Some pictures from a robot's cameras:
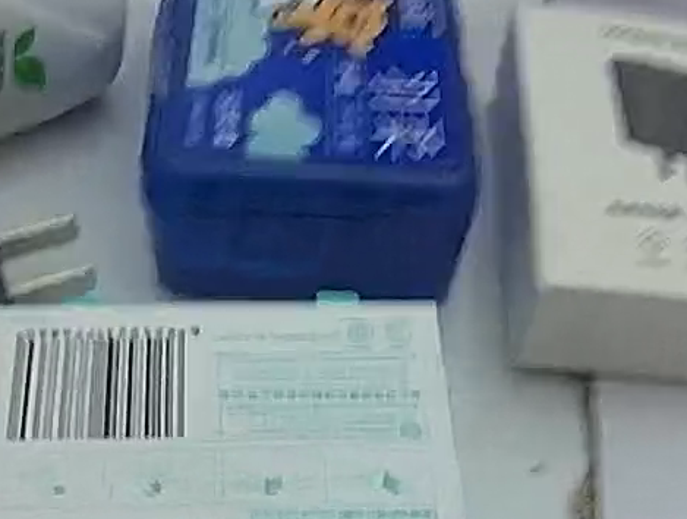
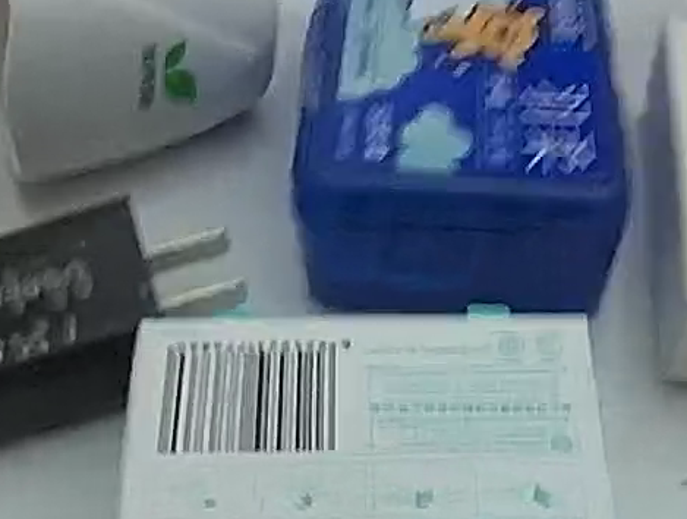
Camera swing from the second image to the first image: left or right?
right
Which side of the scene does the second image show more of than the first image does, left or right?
left
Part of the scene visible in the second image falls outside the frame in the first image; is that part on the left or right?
left
